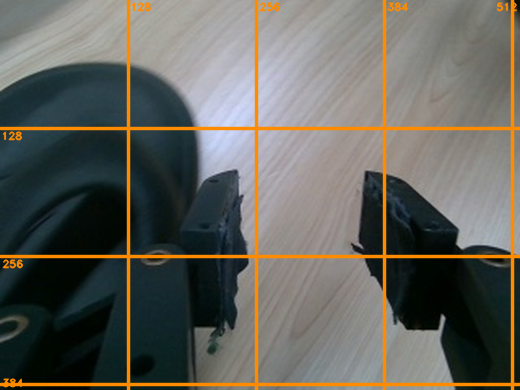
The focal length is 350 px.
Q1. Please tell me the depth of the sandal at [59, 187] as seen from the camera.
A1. 16 cm

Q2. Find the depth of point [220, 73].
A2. 22 cm

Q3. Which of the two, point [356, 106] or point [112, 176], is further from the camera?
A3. Point [356, 106]

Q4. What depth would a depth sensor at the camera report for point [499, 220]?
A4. 22 cm

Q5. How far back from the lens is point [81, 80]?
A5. 19 cm

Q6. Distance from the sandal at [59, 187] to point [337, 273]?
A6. 14 cm

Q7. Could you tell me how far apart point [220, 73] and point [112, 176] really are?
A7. 9 cm

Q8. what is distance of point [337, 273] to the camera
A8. 19 cm

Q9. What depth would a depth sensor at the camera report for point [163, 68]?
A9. 21 cm

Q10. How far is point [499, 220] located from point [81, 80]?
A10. 26 cm

